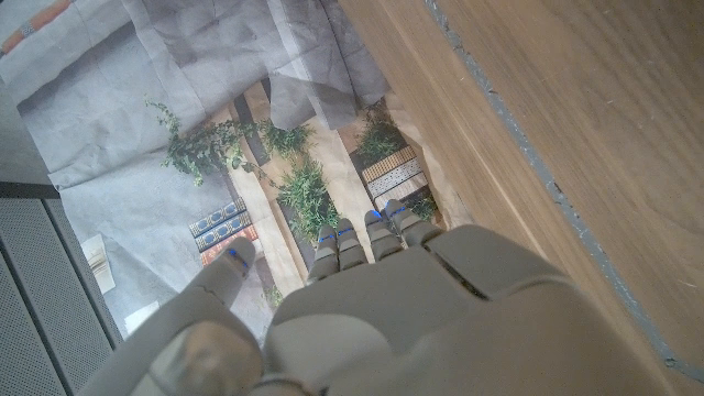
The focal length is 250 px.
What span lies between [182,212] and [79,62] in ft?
1.505

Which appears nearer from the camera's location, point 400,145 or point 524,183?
point 524,183

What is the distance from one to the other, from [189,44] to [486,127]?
684mm

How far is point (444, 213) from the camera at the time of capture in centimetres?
52.0

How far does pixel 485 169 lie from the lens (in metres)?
0.360

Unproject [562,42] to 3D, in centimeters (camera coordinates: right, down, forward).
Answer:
(15.1, -10.3, 17.2)

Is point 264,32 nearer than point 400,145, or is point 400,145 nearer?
point 400,145

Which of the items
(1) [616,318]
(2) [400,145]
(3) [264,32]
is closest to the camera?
(1) [616,318]

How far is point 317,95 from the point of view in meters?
0.563

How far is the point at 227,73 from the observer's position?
0.600m

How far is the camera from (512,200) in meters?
0.341

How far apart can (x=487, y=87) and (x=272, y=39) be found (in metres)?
0.515

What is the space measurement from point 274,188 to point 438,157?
14.04 inches

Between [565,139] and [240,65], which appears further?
[240,65]

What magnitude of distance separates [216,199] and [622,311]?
2.206ft

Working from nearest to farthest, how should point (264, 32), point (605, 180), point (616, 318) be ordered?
point (605, 180) → point (616, 318) → point (264, 32)

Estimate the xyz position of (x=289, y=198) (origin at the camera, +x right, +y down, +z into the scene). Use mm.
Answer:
(-124, -10, 543)

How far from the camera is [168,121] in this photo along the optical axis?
0.621 metres

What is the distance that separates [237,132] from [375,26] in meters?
0.353

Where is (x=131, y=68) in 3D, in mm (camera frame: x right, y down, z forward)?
(-530, -305, 607)

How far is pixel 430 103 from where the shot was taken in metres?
0.410

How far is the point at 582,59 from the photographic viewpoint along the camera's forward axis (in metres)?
0.167

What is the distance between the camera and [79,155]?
623 millimetres
